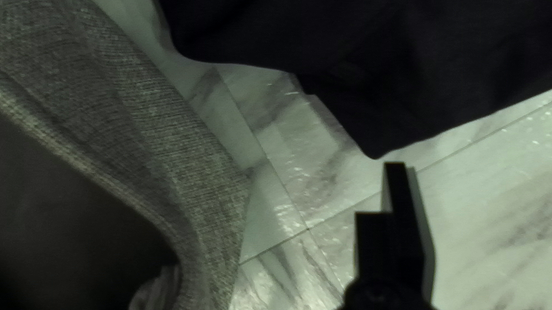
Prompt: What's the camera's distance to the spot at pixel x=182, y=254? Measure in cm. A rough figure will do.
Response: 19

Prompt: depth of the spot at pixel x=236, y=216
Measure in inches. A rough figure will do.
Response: 11

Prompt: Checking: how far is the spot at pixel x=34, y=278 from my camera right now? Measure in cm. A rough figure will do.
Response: 32

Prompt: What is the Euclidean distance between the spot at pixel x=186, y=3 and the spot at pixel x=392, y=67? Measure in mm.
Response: 96

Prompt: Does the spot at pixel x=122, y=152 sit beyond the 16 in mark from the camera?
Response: no

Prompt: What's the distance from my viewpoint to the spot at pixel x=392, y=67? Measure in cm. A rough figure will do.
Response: 25

